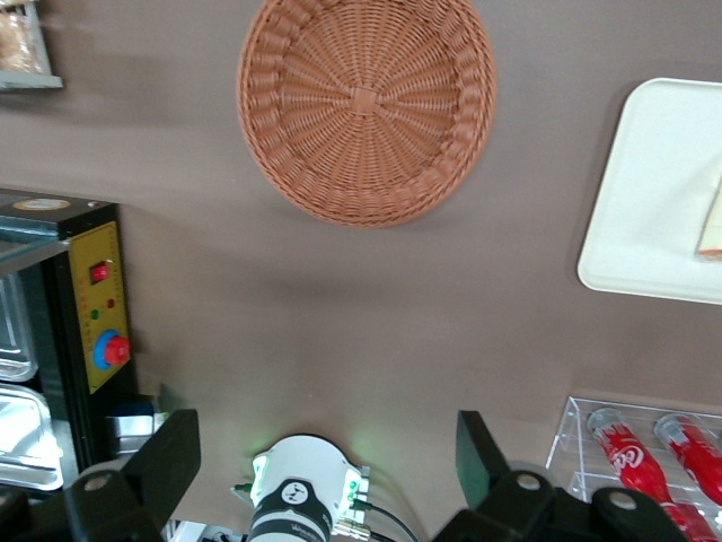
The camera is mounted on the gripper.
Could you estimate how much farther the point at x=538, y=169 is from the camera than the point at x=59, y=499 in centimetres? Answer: 44.6cm
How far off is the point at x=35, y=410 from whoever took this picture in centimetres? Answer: 62.6cm
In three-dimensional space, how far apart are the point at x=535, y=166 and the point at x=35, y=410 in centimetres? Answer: 76.8cm
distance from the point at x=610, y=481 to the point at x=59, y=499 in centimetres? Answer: 81.6cm
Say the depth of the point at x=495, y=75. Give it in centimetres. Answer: 46.6cm
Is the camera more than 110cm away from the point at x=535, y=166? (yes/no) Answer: no
